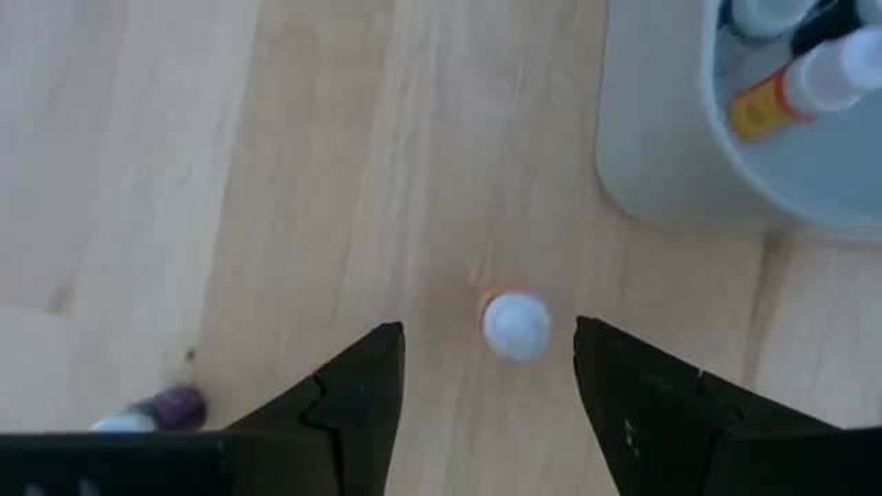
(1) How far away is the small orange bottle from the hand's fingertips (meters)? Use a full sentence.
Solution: The gap between the jaw tips and the small orange bottle is about 0.011 meters.
